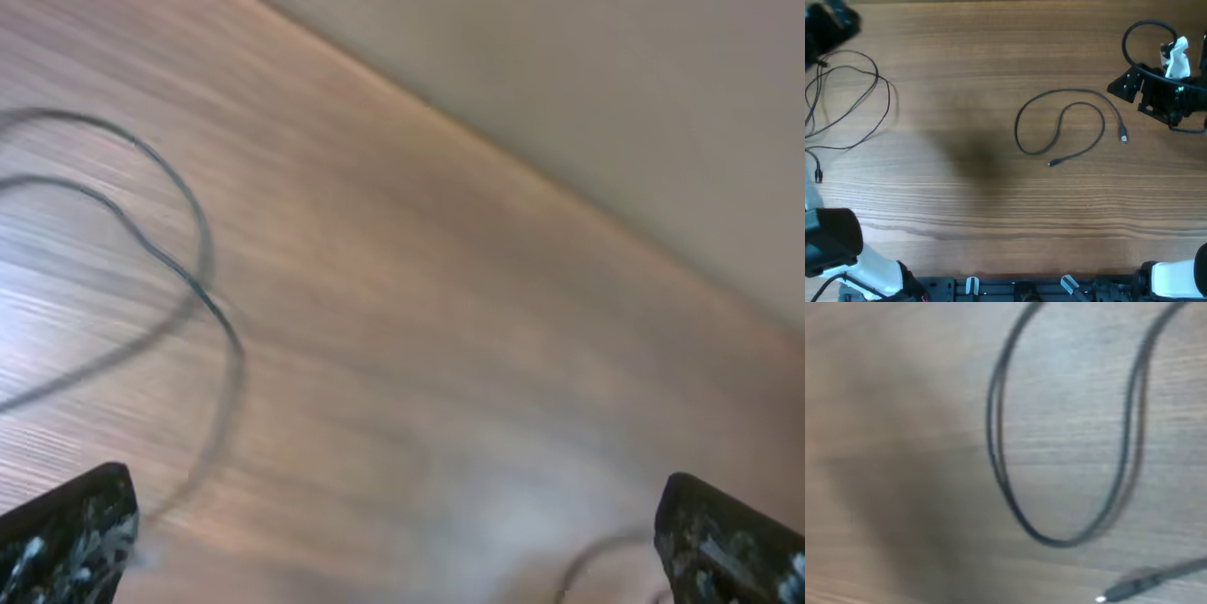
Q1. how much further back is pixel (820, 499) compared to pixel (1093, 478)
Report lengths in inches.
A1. roughly 9 in

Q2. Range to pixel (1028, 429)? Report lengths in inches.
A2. roughly 14 in

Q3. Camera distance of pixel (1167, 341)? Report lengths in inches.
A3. roughly 11 in

